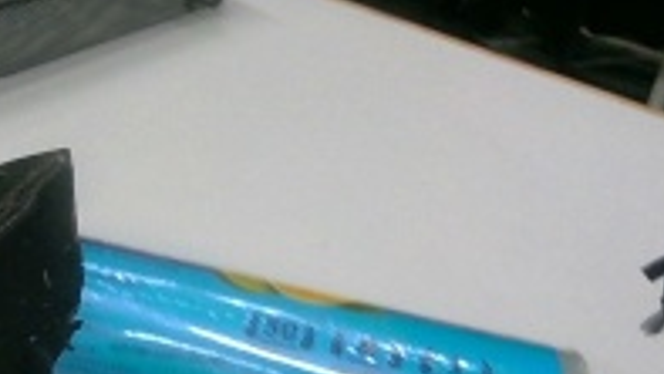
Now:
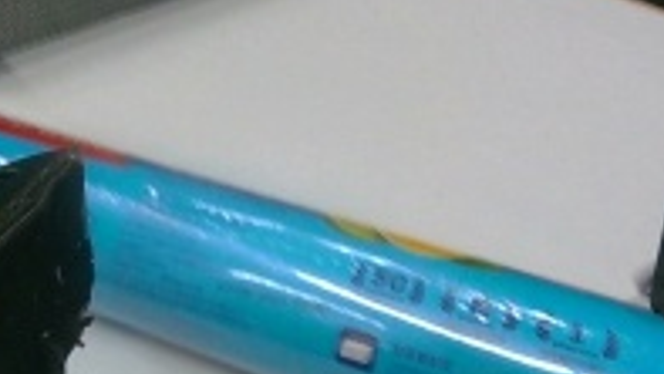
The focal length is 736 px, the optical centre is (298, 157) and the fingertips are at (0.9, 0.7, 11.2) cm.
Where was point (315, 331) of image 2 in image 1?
out of view
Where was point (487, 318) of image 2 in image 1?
[374, 358]
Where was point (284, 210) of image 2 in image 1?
[177, 268]
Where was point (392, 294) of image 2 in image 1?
[285, 343]
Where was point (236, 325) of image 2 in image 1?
out of view
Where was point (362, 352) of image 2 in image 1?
out of view
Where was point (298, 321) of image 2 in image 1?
out of view
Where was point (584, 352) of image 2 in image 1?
out of view
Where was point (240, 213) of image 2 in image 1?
[134, 274]
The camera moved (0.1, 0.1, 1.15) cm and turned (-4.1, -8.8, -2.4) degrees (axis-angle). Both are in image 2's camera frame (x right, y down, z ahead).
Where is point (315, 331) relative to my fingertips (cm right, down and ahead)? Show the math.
In image 1: out of view, so can't triangulate
Depth by eye: about 22.2 cm
Right of the camera = (x - centre x) * depth / focal length = (315 - 298) * 22.2 / 736 = 0.5 cm
Down from the camera = (y - centre y) * depth / focal length = (331 - 157) * 22.2 / 736 = 5.2 cm
Offset = (right, down, depth) - fingertips = (0.5, 5.2, 22.2) - (0.9, 0.7, 11.2) = (-0.4, 4.5, 11.0) cm
Between the fingers? no
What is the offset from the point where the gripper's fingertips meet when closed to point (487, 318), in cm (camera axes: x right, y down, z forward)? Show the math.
In image 1: (374, 358)
Lens distortion: small
Corrected for the turn = (374, 358) rotated by (4.1, 8.8, 2.4) degrees = (481, 312)
Shift in x = 481 - 487 = -6 px, too small to triangulate
Depth by eye: about 21.0 cm
Right of the camera = (x - centre x) * depth / focal length = (487 - 298) * 21.0 / 736 = 5.4 cm
Down from the camera = (y - centre y) * depth / focal length = (318 - 157) * 21.0 / 736 = 4.6 cm
Offset = (right, down, depth) - fingertips = (5.4, 4.6, 21.0) - (0.9, 0.7, 11.2) = (4.5, 3.9, 9.8) cm
Between the fingers? no
